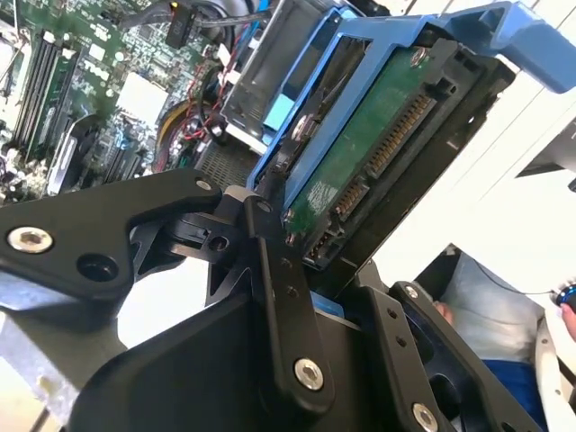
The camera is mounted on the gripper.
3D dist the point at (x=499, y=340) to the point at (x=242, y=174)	0.920 m
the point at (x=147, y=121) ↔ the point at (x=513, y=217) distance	0.599 m
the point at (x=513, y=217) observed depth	0.610 m
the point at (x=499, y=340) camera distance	0.947 m
